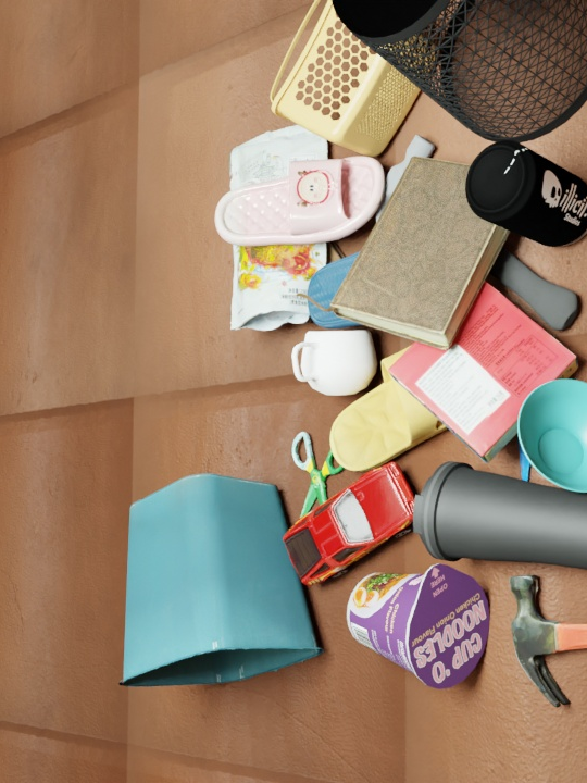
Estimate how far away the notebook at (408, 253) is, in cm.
108.7
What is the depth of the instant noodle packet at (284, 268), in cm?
126.7
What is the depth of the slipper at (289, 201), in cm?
120.9
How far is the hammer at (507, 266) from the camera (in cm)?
112.6
